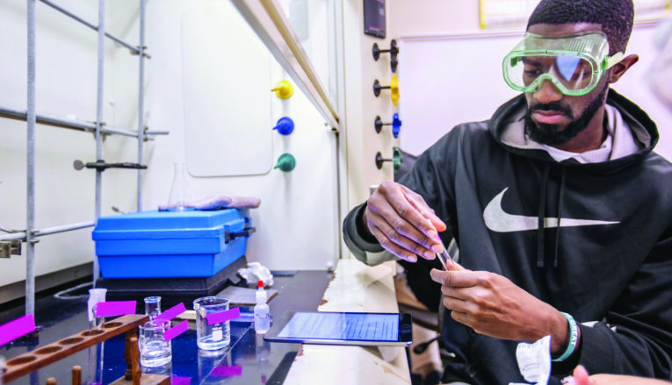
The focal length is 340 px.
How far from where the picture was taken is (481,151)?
3.82 feet

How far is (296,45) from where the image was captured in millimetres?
666

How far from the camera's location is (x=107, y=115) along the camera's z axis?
1.47 m

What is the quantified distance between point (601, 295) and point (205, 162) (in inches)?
58.2

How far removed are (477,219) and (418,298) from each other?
606 mm

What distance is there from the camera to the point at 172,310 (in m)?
0.61

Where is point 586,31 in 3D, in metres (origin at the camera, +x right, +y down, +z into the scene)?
(0.59, -0.38, 0.80)

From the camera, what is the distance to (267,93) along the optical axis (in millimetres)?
1457

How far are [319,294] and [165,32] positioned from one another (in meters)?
1.31

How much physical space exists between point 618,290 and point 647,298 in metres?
0.06

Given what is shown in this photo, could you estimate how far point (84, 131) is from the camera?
1.29m

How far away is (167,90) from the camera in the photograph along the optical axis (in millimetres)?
1523

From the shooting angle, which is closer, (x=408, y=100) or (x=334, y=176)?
(x=334, y=176)

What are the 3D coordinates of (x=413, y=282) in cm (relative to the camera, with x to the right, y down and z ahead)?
(34, 40, 151)

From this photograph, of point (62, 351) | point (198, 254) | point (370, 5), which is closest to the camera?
point (62, 351)

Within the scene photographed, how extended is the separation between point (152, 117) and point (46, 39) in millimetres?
446

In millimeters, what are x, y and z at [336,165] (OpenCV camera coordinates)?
(0, -116, 1452)

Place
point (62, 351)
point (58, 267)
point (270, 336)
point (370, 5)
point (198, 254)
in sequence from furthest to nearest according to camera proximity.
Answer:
point (370, 5) → point (58, 267) → point (198, 254) → point (270, 336) → point (62, 351)

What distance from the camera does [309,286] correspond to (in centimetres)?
122

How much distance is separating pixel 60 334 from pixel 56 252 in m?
0.54

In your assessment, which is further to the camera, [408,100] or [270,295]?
[408,100]

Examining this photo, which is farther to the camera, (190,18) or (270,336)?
(190,18)

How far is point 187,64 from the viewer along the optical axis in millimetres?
1492
